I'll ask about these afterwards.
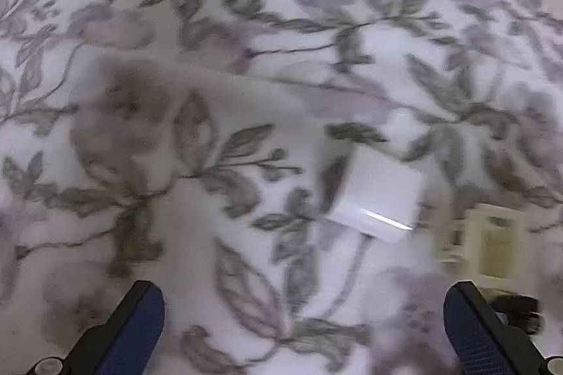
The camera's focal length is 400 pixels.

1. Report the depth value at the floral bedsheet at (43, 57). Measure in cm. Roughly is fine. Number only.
21
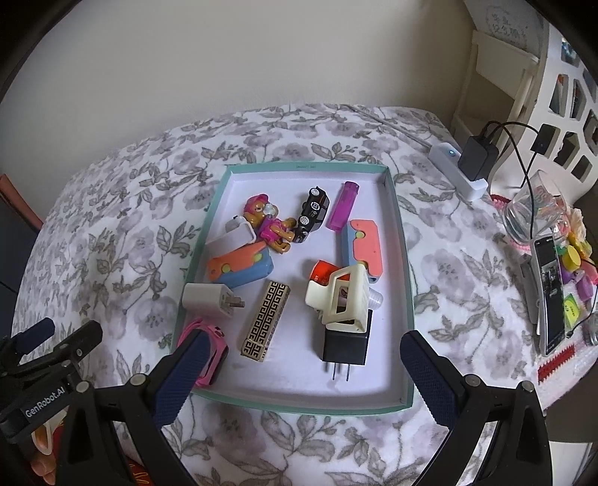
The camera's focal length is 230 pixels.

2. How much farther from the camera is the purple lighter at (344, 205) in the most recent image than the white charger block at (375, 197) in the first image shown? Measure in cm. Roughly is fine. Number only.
7
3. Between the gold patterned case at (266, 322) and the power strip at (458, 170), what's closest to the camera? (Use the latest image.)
gold patterned case
